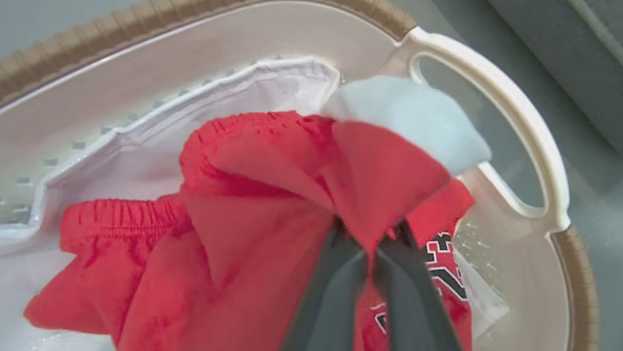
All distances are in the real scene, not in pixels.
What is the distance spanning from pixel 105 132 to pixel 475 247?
20.8 cm

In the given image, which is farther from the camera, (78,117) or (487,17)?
(487,17)

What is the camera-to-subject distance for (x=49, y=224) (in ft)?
0.600

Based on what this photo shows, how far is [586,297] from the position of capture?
0.132m

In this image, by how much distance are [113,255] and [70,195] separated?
0.139 feet

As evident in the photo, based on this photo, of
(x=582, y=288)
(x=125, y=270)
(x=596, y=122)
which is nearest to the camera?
(x=582, y=288)

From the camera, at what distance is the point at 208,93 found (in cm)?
20.3

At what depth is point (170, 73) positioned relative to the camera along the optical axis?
0.188 meters

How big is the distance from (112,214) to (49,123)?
0.158 feet

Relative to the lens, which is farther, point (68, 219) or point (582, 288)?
point (68, 219)

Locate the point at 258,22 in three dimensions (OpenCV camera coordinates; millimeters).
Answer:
(-26, -78, 187)

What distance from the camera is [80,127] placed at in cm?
17.7

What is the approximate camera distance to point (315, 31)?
192 mm

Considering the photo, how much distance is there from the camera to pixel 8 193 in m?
0.168

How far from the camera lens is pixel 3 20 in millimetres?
291

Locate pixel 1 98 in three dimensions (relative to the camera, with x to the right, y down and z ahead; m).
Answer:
(-0.117, -0.029, 0.144)

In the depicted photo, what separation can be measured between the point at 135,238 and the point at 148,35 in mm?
94

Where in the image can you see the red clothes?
(224, 264)
